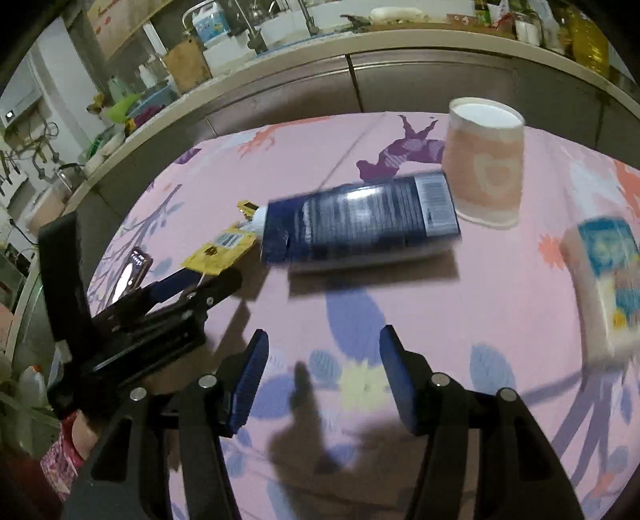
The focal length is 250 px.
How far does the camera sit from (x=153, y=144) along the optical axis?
547 millimetres

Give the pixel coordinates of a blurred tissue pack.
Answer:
(608, 280)

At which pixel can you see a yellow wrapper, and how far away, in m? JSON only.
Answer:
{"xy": [220, 251], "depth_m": 0.190}

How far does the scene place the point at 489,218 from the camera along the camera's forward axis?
14.8cm

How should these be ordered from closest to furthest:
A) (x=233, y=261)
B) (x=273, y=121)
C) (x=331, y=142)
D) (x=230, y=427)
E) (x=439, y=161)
(x=230, y=427) < (x=233, y=261) < (x=439, y=161) < (x=331, y=142) < (x=273, y=121)

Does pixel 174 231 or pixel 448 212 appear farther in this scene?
pixel 174 231

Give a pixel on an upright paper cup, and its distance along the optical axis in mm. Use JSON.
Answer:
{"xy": [484, 164], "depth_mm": 117}

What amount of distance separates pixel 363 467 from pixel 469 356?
0.293 feet

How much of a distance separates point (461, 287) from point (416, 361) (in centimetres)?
8.2

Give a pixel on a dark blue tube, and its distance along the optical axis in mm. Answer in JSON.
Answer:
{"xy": [360, 222], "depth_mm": 139}

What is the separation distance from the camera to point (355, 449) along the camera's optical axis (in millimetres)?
114

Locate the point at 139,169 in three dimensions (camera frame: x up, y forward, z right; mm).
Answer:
(361, 623, -639)

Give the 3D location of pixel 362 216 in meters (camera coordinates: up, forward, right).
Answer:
(0.033, 0.138, 0.023)

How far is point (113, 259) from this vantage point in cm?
34.7

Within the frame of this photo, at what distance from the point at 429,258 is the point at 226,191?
27.4 centimetres

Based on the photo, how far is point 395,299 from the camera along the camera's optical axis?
15.5 centimetres

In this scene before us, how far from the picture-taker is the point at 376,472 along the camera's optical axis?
0.103m

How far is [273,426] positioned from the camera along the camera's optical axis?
0.442 ft

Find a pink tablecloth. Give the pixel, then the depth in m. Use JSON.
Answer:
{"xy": [499, 312], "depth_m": 0.124}

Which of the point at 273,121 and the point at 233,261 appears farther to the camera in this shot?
the point at 273,121

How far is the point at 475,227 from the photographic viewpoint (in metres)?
0.160
